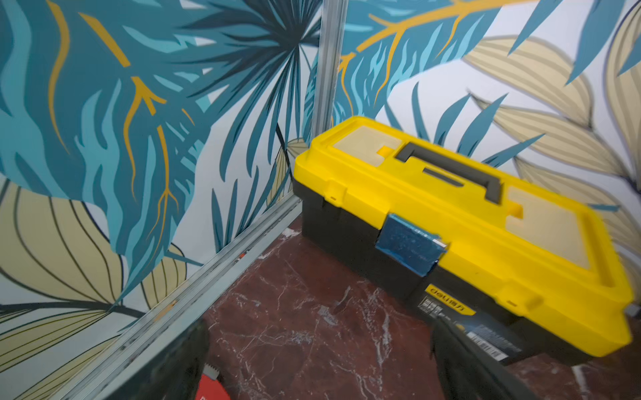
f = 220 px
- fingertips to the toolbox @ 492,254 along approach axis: 0.108 m
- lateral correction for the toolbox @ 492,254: right
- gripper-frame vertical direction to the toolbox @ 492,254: down
